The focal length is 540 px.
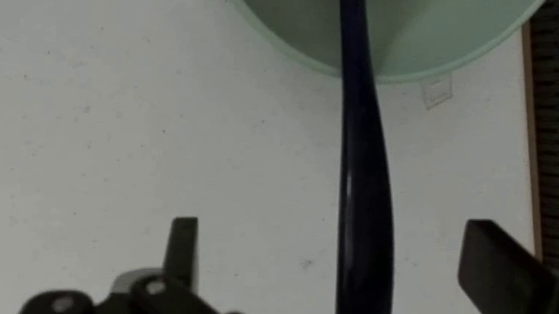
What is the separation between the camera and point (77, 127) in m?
0.24

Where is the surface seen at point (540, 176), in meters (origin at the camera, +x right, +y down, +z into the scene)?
(0.198, 0.015, 0.432)

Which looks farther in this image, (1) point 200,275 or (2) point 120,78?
(1) point 200,275

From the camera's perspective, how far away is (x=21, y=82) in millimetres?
230

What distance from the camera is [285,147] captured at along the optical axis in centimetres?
27.6

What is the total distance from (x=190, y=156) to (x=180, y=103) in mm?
26

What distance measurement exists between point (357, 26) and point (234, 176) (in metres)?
0.11

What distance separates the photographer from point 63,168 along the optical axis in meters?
0.24

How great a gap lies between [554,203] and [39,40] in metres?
0.39

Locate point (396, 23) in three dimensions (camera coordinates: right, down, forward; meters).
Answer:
(0.049, -0.057, 0.239)

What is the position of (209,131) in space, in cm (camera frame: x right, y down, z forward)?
(-3.4, -1.2, 26.2)

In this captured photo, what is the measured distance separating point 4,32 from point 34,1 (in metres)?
0.02

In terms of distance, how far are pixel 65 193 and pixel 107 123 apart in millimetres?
39

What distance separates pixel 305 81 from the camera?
27.0cm

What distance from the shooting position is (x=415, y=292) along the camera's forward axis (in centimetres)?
33.0

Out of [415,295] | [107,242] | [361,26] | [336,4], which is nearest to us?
[361,26]

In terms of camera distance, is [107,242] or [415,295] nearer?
[107,242]

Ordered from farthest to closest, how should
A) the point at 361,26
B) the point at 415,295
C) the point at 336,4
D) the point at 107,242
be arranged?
the point at 415,295 > the point at 107,242 > the point at 336,4 > the point at 361,26

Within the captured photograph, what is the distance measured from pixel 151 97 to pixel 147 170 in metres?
0.04

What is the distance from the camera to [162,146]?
25.7 centimetres

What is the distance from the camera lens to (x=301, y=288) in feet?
1.00

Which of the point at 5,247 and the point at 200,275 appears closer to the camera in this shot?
the point at 5,247

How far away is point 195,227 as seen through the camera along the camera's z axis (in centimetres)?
15.0
